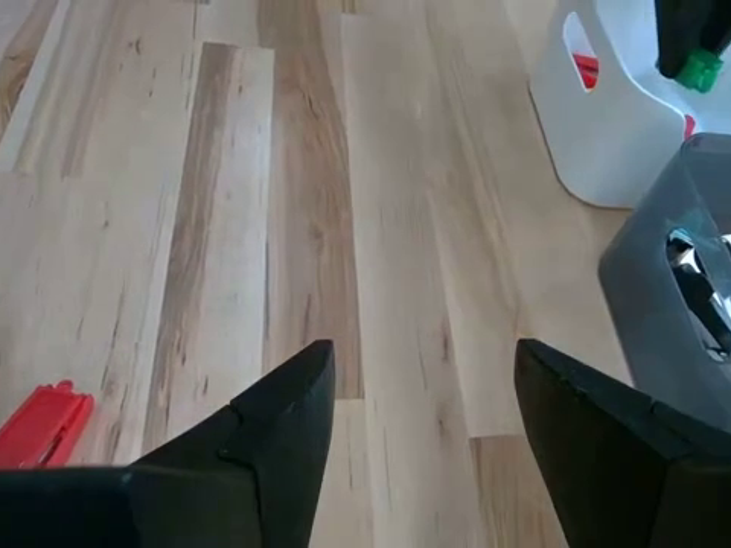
| sensor-to-pixel (232, 52) distance | 12 inches |
| pixel (711, 165) camera distance | 9 inches |
| line length pixel (232, 52) to pixel (425, 230) | 7 inches |
